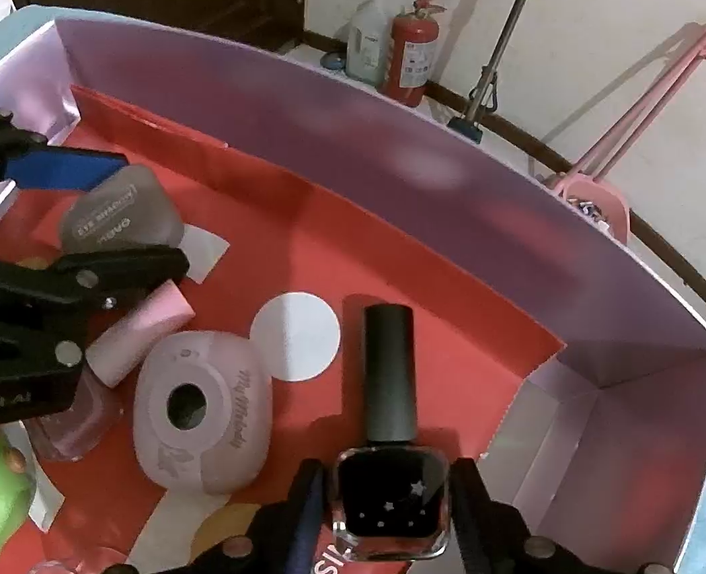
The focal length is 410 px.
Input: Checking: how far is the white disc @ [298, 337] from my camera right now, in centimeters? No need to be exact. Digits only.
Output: 14
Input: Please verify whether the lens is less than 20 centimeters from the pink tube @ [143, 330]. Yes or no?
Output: Yes.
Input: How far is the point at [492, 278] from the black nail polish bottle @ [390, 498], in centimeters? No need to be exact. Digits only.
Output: 8
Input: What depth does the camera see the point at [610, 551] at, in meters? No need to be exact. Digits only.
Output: 0.08
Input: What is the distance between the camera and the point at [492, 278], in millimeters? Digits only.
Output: 128
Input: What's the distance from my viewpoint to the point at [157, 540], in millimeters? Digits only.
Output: 111
